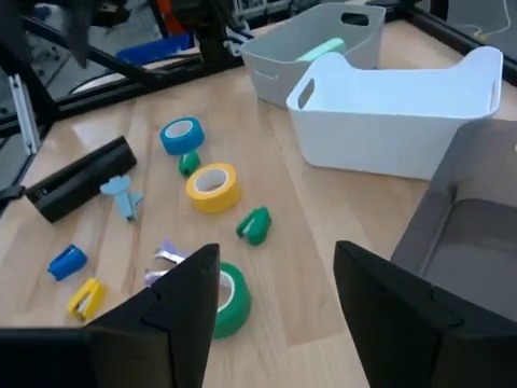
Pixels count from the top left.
Input: Is it true that the black stapler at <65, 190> is anywhere but the left half of the image?
[1] yes
[2] no
Output: [2]
Input: To tow the black stapler toward the nearer side edge of the picture, do you pull it right?
[1] yes
[2] no
Output: [2]
Input: Discarding the one that sits higher in the picture, which of the green tape at <235, 310> or the black stapler is kept?
[1] the green tape
[2] the black stapler
Output: [1]
